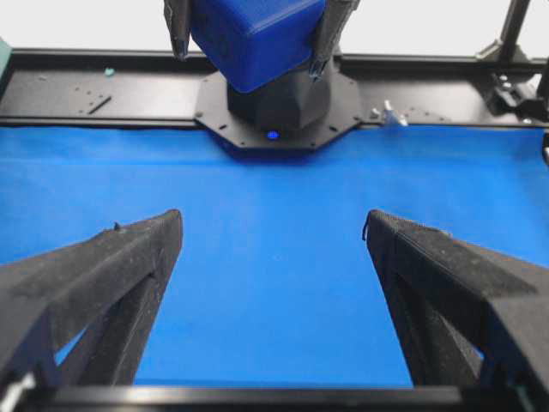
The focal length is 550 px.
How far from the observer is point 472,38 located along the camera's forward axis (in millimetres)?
837

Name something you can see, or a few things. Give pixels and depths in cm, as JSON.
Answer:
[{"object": "block", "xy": [253, 39], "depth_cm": 32.6}, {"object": "black frame rail", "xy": [104, 86], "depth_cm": 73.3}]

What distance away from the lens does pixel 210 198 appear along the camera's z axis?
573mm

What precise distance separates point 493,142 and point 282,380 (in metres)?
0.378

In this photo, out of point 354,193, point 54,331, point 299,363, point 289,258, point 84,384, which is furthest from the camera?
point 354,193

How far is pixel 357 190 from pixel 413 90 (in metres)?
0.223

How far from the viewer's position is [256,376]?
430 mm

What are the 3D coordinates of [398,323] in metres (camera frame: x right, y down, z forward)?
(0.034, 0.031, 0.138)

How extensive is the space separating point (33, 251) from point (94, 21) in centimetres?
49.2

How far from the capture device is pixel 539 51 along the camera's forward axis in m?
0.780

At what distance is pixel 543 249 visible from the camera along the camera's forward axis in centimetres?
52.7

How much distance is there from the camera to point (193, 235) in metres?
0.536

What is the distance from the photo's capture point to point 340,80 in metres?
0.696

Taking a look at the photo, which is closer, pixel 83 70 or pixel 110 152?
pixel 110 152

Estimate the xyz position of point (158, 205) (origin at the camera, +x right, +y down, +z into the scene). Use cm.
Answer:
(-11.1, 0.4, 56.5)

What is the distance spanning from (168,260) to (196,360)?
30.7 cm

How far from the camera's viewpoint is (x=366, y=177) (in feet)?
1.965

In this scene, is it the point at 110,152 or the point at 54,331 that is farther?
the point at 110,152
